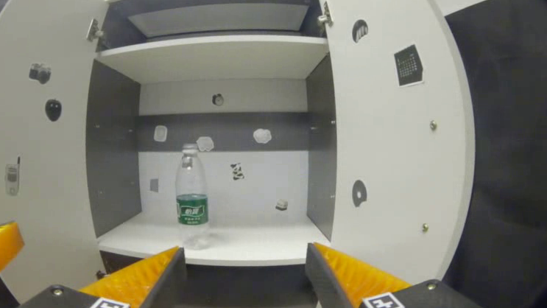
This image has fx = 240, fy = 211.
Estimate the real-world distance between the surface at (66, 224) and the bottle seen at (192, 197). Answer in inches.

Roughly 9.7 inches in a straight line.

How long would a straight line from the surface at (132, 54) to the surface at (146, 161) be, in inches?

About 13.1 inches apart.

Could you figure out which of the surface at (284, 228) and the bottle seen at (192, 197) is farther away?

The surface at (284, 228) is the more distant one.

